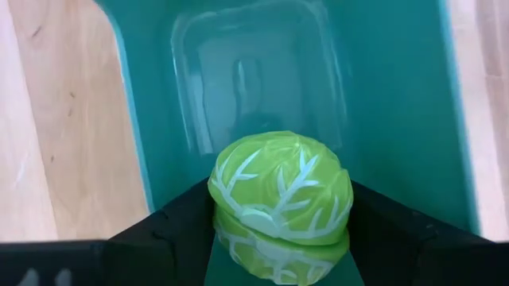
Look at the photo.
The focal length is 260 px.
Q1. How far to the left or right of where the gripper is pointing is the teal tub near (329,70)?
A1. Roughly 26mm right.

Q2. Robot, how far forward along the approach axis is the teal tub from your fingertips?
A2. About 36mm along the axis.

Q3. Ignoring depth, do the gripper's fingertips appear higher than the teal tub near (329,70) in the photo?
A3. No.

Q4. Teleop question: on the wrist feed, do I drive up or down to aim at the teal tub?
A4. It has to go up to point at the teal tub.

